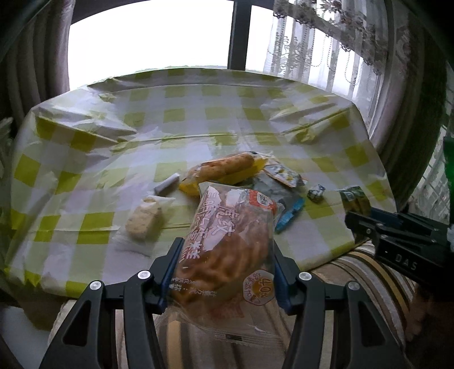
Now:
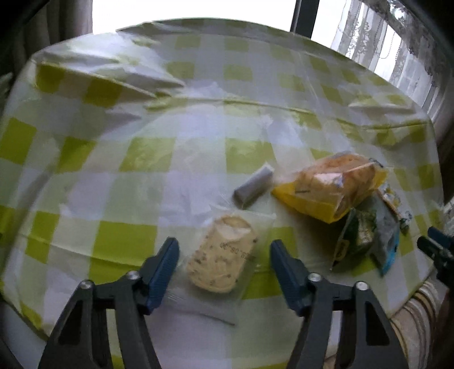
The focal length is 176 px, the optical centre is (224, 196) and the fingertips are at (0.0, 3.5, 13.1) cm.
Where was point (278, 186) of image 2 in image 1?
[181, 183]
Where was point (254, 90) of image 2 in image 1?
[185, 126]
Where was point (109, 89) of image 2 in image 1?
[86, 138]
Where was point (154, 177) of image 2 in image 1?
[115, 189]
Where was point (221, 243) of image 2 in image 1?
[141, 209]
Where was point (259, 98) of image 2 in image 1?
[188, 131]
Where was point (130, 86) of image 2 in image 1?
[100, 136]
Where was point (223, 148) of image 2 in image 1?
[155, 169]
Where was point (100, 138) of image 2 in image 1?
[83, 171]
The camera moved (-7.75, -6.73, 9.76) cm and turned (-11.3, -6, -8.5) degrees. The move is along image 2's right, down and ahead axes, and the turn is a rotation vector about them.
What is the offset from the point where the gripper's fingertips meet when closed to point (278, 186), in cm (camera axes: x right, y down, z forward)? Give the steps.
Match in image 1: (181, 183)
Lens distortion: small
Without the rotation = (181, 183) rotated by (11.3, 6, 8.5) degrees = (204, 143)
Parallax in x = 204 - 278 = -74 px
Pixels from centre = 204 - 224 = -20 px
Depth = (focal length · move right - pixels from centre · move ahead) / parallax = (176 · (-7.75) - (-20) · 9.76) / (-74) = (-1364 - (-195.2)) / (-74) = -1168.8 / (-74) = 15.8 cm
Right of the camera ≈ 5.0 cm
Down from the camera ≈ -1.0 cm
From the fingertips = (right, down, depth) - fingertips = (5.0, -1.0, 15.8) - (0.0, 3.5, 13.1) = (5.0, -4.5, 2.7) cm
If I closed now, would that point be between the fingertips? no
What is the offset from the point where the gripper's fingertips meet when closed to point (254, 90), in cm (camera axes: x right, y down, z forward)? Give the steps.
Match in image 1: (185, 126)
Lens distortion: too large to triangulate
Depth ≈ 26.8 cm
Right of the camera ≈ 5.5 cm
Down from the camera ≈ -18.9 cm
From the fingertips = (right, down, depth) - fingertips = (5.5, -18.9, 26.8) - (0.0, 3.5, 13.1) = (5.5, -22.4, 13.7) cm
If I closed now, would that point be between the fingertips? no
